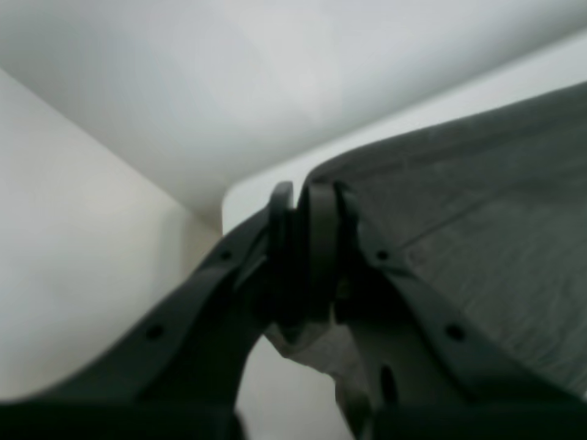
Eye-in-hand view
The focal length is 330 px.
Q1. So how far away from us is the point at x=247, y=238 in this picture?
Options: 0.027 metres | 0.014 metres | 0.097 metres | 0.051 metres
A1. 0.097 metres

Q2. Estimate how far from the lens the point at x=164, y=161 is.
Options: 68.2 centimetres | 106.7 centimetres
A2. 68.2 centimetres

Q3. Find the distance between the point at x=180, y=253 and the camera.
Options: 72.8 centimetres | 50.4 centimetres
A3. 72.8 centimetres

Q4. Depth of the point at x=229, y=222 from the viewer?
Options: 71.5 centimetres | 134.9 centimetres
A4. 71.5 centimetres

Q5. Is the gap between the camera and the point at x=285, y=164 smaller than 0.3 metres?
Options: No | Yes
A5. No

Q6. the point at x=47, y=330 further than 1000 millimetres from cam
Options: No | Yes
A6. No

